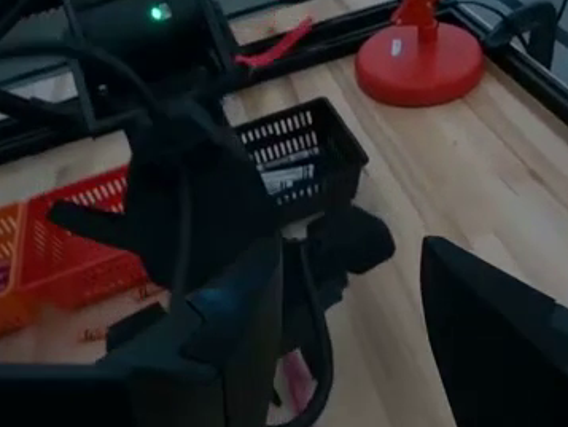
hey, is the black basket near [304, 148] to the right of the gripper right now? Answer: No
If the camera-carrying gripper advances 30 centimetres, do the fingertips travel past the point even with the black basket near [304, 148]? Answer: No
